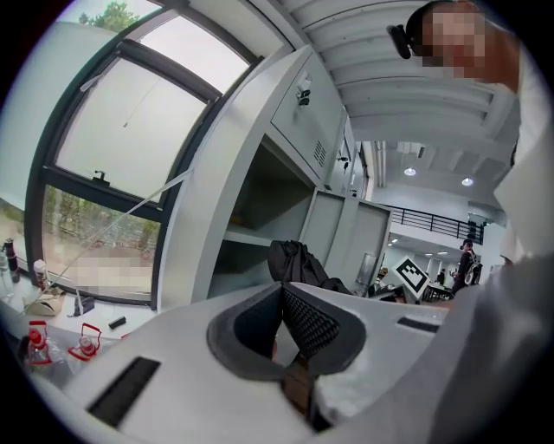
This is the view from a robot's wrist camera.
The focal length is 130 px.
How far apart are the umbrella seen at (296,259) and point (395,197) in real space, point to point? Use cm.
658.4 centimeters

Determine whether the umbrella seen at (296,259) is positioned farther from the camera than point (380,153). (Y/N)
N

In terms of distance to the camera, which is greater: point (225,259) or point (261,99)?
Point (225,259)

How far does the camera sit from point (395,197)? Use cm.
444.3 centimeters

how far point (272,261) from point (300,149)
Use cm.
28.0 centimeters

